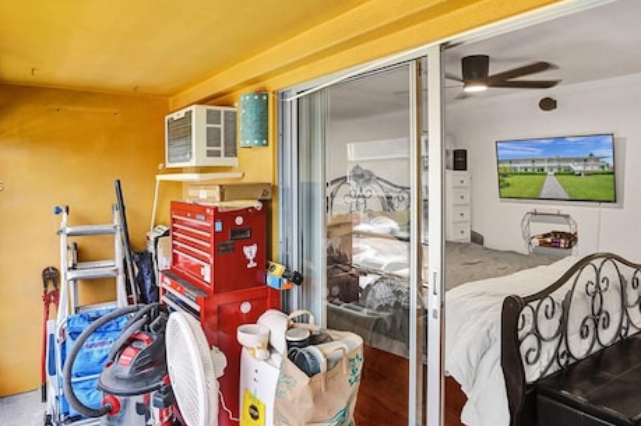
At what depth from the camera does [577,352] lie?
8.35 ft

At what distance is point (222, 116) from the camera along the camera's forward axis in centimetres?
273

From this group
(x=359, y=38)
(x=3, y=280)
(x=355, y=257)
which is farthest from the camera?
(x=3, y=280)

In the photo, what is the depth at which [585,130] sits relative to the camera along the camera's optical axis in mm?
2493

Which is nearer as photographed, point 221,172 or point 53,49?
point 53,49

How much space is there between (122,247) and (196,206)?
96 cm

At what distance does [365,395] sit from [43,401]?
2.26 meters

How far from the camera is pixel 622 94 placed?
7.74 feet

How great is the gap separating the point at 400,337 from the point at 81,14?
198cm

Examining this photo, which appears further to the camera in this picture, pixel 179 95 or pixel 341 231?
pixel 179 95

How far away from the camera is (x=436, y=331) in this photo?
175 centimetres

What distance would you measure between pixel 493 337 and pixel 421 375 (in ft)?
2.60

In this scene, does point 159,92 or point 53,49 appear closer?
point 53,49

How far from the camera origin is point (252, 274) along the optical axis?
2.40 metres

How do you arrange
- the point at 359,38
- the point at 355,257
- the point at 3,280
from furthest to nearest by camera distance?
the point at 3,280
the point at 355,257
the point at 359,38

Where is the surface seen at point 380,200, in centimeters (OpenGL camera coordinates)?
(28, 7, -208)

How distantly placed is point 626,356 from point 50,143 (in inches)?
155

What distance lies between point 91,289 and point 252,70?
220 cm

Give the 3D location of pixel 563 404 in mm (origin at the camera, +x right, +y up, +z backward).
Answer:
(1175, -932, -2277)

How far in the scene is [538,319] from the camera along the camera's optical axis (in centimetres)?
240

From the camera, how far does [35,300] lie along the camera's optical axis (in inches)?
117

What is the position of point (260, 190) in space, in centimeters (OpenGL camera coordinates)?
(-36, 14, -244)

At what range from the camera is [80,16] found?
1630 millimetres
